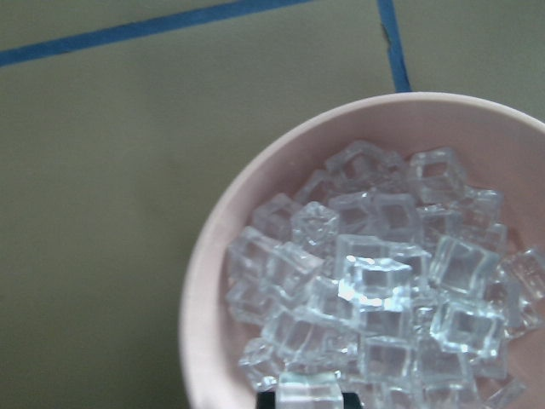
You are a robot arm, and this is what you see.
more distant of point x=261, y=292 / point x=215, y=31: Point x=215, y=31.
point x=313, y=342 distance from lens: 19.8 cm.
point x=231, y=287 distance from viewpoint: 20.8 cm.
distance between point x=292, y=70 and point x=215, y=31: 5.7 cm.
